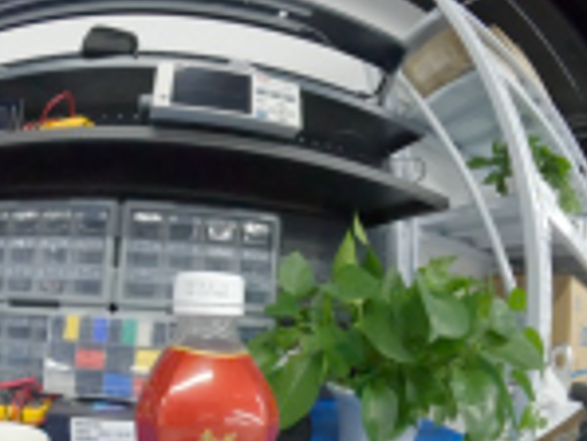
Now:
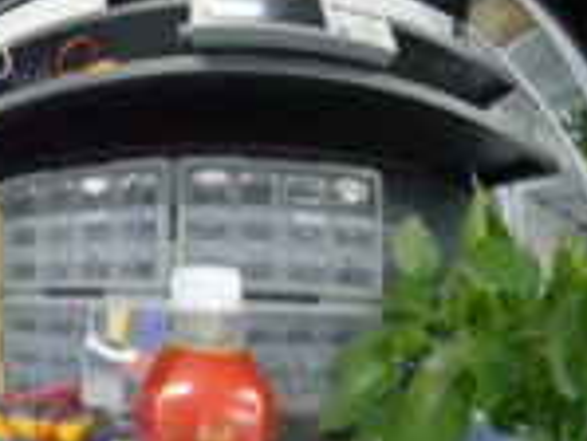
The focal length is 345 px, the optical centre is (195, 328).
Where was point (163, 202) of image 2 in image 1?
[110, 235]
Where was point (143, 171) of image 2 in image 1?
[97, 208]
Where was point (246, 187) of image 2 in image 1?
[174, 226]
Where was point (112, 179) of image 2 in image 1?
[71, 213]
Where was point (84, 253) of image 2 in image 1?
[44, 272]
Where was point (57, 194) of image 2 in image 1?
[24, 221]
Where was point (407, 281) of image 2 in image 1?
[287, 298]
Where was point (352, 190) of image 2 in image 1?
[256, 231]
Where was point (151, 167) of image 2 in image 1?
[103, 206]
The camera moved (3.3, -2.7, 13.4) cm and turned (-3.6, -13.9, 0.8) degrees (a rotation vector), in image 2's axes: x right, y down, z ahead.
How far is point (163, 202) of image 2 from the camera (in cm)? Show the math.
Same point in image 1: (110, 235)
Lens distortion: too large to triangulate
Estimated depth ~ 42.9 cm
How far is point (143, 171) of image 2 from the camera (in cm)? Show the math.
Same point in image 1: (97, 208)
Lens distortion: too large to triangulate
Estimated depth ~ 42.6 cm
